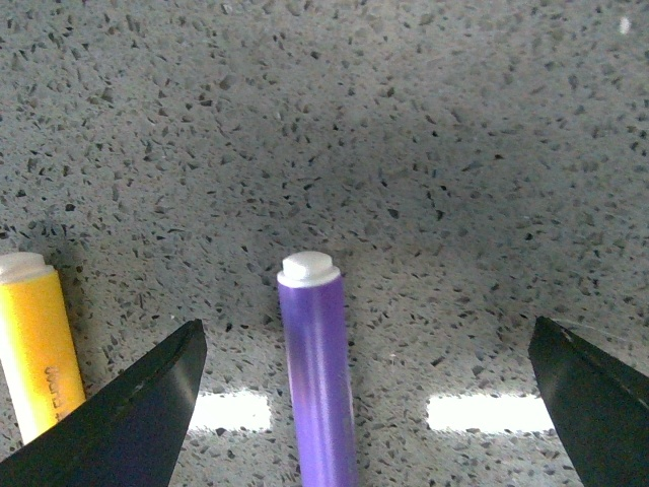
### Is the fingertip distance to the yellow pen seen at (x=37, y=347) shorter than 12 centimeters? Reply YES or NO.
YES

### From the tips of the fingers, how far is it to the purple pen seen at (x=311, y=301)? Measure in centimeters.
1.6

